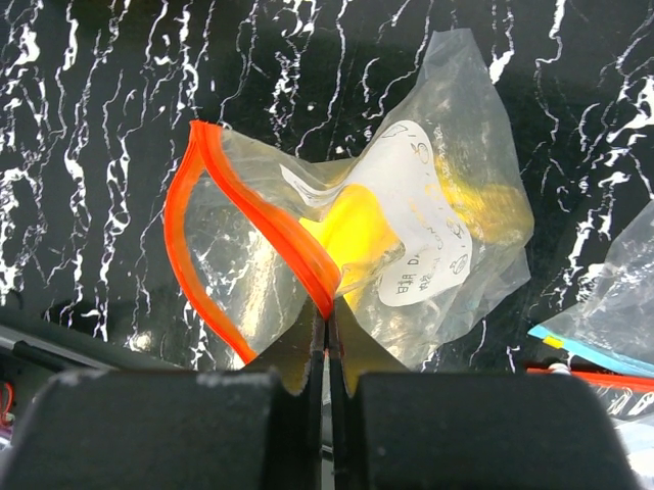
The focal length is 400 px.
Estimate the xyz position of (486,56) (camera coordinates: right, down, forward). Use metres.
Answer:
(0.135, -0.167, 0.343)

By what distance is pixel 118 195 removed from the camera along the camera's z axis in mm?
420

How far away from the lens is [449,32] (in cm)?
34.8

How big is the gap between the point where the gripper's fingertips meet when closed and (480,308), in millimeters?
252

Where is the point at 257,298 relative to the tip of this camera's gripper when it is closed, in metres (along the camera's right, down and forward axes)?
(-0.073, 0.030, 0.256)

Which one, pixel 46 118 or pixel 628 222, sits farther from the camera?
pixel 46 118

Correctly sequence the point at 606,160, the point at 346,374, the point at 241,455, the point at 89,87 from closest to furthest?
the point at 241,455 < the point at 346,374 < the point at 606,160 < the point at 89,87

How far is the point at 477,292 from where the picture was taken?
1.164ft

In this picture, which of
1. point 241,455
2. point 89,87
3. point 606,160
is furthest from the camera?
point 89,87

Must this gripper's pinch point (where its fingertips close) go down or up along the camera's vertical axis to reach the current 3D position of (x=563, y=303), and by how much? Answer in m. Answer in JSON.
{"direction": "down", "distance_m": 0.028}

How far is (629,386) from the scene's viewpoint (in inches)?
12.98

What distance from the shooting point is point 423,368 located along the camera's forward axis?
1.223 feet

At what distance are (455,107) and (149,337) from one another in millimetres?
382

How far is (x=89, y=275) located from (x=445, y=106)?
405 millimetres

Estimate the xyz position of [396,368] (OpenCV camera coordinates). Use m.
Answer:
(0.013, 0.024, 0.080)

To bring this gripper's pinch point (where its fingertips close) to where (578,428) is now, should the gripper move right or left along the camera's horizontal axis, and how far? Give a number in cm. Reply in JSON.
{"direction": "right", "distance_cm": 2.1}

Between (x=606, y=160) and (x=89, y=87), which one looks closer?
(x=606, y=160)

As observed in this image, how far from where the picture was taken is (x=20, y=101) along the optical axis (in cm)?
43.4

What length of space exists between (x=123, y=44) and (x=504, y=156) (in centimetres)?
39.1

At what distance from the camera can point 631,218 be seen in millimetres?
331

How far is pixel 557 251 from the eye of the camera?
1.129 feet

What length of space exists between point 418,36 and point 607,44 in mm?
154

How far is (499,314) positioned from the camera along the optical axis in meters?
0.357

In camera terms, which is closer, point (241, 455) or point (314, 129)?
point (241, 455)

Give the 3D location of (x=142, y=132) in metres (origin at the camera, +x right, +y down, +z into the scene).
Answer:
(-0.194, -0.121, 0.409)

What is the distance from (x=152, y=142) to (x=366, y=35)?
236 millimetres

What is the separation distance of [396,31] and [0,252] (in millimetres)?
492
